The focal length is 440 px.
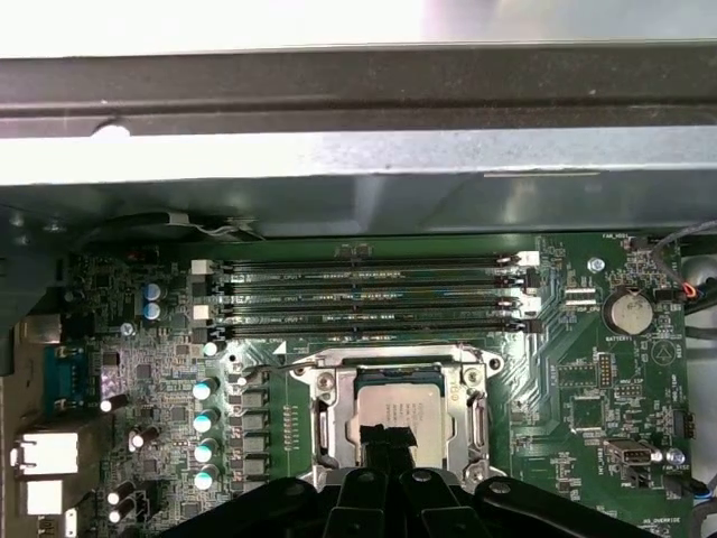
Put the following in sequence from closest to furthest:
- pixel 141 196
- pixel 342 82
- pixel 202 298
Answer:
1. pixel 342 82
2. pixel 141 196
3. pixel 202 298

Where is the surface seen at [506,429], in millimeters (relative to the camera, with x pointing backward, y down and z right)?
(-213, 75, 72)

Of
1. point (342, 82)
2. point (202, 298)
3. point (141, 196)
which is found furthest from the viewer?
point (202, 298)

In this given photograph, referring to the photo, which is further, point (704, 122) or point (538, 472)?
point (538, 472)

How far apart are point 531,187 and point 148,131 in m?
0.10

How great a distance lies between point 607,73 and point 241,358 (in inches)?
7.37

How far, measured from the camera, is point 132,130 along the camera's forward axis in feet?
0.22

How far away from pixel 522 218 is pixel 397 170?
127 millimetres

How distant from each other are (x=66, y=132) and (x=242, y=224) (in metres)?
0.13

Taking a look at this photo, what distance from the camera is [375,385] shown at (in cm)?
20.5

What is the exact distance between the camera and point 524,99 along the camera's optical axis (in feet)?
0.22

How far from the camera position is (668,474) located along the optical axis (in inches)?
8.40

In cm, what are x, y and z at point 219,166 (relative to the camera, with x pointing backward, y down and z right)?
(-6.6, -1.6, -2.1)

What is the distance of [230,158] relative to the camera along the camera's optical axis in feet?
0.22

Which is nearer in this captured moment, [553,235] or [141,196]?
[141,196]

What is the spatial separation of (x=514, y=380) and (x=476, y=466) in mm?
44

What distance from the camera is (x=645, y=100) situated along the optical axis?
0.07 meters

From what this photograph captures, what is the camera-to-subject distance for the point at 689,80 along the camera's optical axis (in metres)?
0.07

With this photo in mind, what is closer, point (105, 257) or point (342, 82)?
point (342, 82)

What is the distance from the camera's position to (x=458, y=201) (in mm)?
141

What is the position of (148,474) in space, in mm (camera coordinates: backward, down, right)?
(-210, 96, -100)

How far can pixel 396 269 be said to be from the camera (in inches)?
8.39
